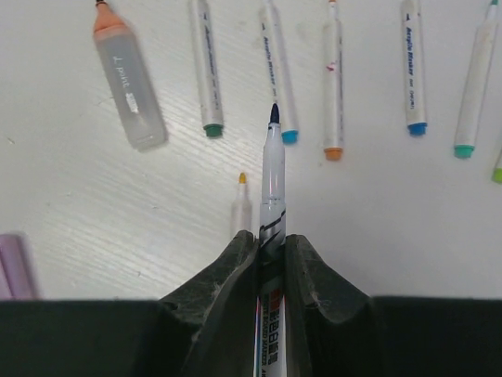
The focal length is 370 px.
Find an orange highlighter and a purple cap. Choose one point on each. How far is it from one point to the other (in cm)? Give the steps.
Orange highlighter: pixel (124, 67), depth ≈ 23.1 cm
Purple cap: pixel (6, 279), depth ≈ 22.8 cm
Offset in the image plane ≈ 15.4 cm
Depth offset = 23.1 − 22.8 = 0.3 cm
Straight-line distance = √(offset in the image plane² + depth offset²) = √(15.4² + 0.3²) = 15.4 cm
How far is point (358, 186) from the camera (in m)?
0.250
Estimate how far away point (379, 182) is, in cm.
25.0
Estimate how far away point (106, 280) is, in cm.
24.5
